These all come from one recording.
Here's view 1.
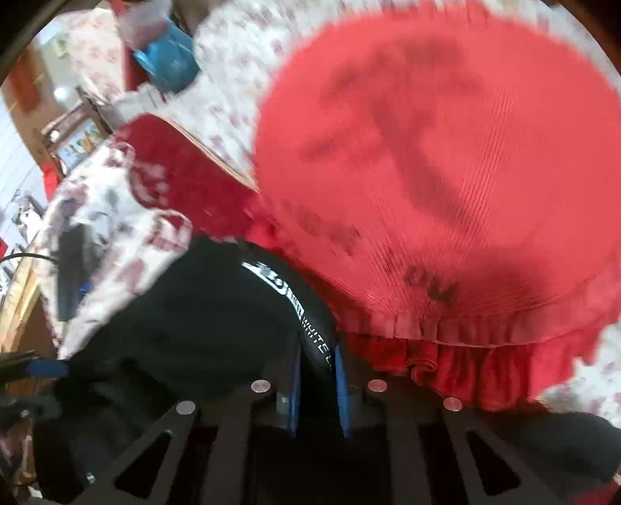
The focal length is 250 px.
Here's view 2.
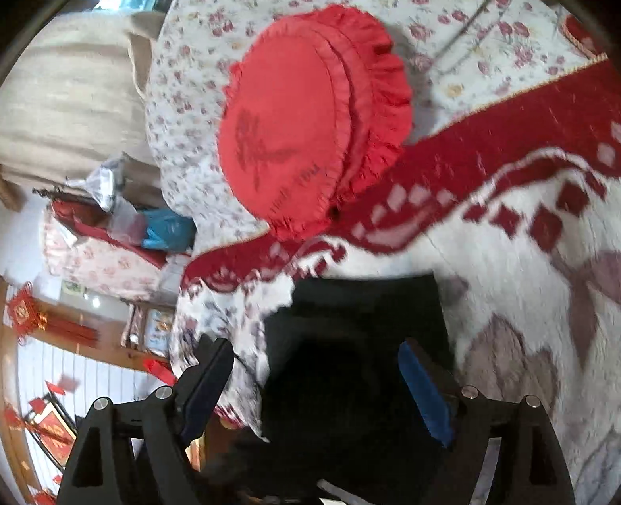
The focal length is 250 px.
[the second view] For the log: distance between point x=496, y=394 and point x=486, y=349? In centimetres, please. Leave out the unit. 3.0
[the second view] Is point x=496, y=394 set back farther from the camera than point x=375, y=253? No
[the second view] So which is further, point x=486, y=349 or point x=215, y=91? point x=215, y=91
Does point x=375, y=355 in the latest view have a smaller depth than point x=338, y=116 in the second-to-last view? No
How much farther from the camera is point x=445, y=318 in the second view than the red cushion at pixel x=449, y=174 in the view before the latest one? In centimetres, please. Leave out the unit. 4.0
